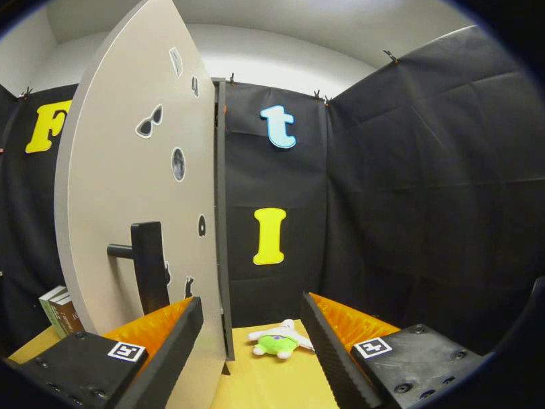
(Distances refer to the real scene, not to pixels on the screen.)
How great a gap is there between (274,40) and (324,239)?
1671 millimetres

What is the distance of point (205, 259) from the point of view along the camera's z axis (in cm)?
34.0

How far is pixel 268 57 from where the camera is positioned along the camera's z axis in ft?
3.78

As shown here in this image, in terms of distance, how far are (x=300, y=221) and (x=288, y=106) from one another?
0.71 metres

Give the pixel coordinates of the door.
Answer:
(126, 220)

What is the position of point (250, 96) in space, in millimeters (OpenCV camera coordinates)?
(-99, -634, 986)

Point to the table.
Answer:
(272, 391)

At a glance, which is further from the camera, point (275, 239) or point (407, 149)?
point (275, 239)

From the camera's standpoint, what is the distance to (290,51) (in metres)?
1.25

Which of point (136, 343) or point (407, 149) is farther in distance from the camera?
point (407, 149)

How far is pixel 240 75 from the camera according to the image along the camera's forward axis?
0.99 meters

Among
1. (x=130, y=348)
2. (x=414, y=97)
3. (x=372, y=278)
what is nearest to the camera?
(x=130, y=348)

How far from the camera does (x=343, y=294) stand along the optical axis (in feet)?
3.24

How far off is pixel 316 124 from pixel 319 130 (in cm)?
4.9

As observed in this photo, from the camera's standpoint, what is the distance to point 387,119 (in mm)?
759

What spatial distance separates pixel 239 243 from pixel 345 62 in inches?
77.70

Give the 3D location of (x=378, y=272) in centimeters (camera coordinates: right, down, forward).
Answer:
(46.9, 33.2, 81.6)

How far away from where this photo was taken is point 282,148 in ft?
3.44

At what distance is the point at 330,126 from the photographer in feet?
3.82
